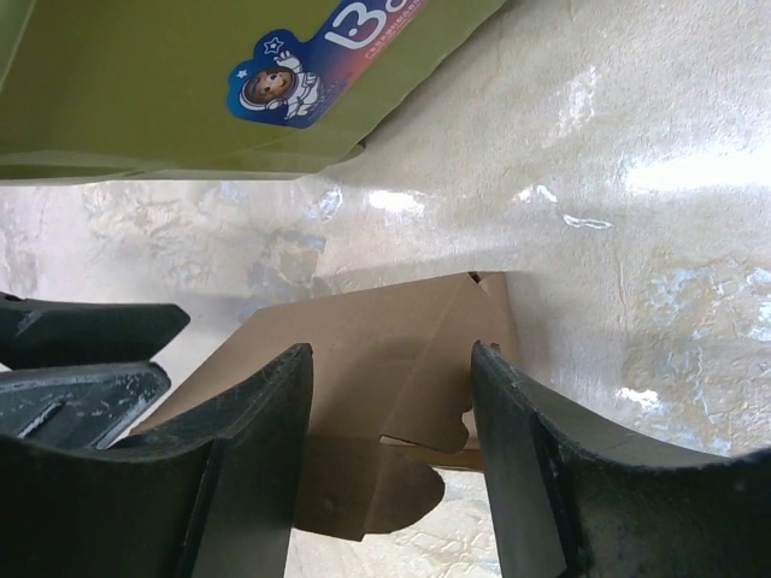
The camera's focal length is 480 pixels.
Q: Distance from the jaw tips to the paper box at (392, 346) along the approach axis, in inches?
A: Approximately 0.3 inches.
